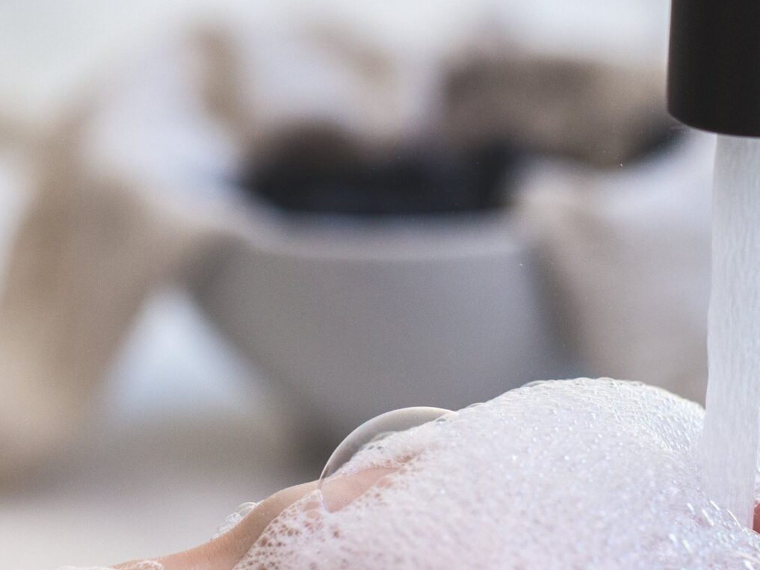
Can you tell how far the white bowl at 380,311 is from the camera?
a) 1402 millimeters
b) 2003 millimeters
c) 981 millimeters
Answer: c
